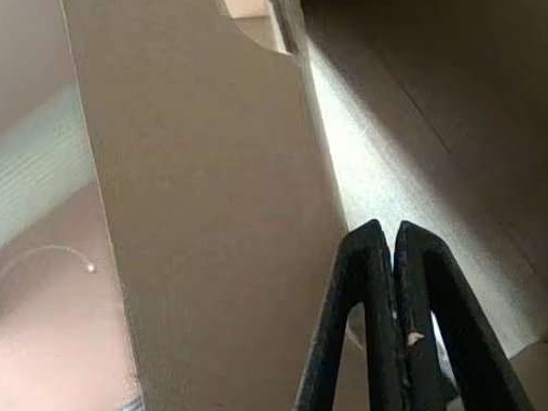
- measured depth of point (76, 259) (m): 1.55
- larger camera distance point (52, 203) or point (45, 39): point (45, 39)
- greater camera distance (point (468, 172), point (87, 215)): point (87, 215)
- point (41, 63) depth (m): 1.65
